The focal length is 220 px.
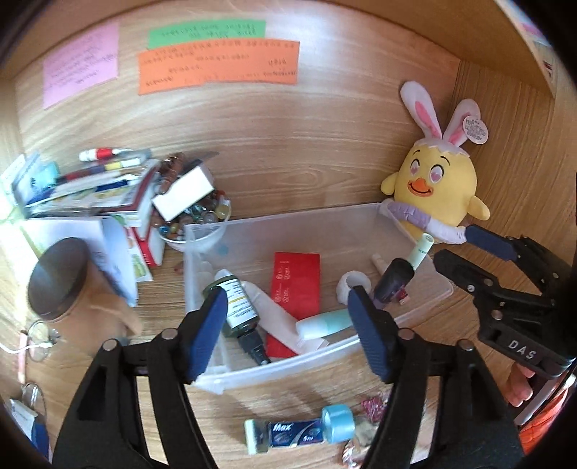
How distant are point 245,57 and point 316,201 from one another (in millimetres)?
266

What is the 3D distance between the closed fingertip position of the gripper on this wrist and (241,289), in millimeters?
91

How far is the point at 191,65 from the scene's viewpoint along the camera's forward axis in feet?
0.640

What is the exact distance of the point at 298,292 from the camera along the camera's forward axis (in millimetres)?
241

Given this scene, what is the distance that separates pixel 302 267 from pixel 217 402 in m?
0.179

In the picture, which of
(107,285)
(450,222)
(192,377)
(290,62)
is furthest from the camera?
(450,222)

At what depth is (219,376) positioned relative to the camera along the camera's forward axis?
0.119 metres

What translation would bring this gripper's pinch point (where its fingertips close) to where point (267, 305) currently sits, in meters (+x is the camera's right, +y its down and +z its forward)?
(-0.023, 0.042, 0.097)

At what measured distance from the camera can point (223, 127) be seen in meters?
0.266

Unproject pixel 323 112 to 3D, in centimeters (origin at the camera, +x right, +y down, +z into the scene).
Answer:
(5.1, -17.6, 28.6)

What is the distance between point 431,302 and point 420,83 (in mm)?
350

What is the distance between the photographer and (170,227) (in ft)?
0.814

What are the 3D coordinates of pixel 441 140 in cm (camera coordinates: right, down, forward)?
(25.2, -15.3, 27.8)

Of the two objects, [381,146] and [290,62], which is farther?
[381,146]

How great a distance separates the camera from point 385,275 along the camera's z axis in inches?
7.54

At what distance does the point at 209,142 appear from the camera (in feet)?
0.901

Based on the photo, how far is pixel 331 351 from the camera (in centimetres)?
14.3

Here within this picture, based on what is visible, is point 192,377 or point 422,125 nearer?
point 192,377

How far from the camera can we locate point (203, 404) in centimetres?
15.5

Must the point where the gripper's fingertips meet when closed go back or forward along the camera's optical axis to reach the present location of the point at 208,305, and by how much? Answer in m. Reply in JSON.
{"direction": "back", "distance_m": 0.037}

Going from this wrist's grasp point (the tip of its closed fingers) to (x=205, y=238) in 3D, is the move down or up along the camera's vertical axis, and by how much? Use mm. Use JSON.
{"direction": "up", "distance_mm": 29}

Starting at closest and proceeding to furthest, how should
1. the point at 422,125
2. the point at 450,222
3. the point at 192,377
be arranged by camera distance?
1. the point at 192,377
2. the point at 450,222
3. the point at 422,125

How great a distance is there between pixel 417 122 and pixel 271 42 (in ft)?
0.897

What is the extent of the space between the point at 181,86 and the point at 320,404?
390 millimetres

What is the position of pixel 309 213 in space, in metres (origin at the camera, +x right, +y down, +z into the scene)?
(0.025, -0.024, 0.262)

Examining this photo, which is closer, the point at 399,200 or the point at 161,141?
the point at 161,141

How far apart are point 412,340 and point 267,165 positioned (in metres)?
0.303
